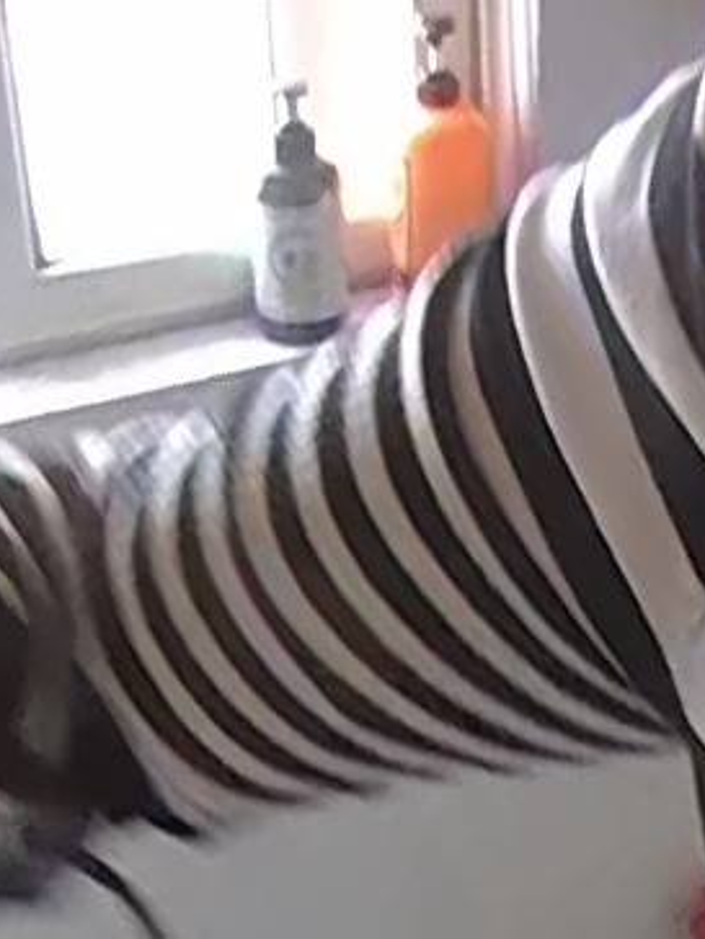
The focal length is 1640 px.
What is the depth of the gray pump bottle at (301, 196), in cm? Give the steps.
Edges: (301, 80), (301, 345)
Physical span ~ 19.5 cm
Apparent span = 345 - 80 = 265 px
Distance = focal length * physical span / apparent span = 1640 * 19.5 / 265 = 120.7 cm
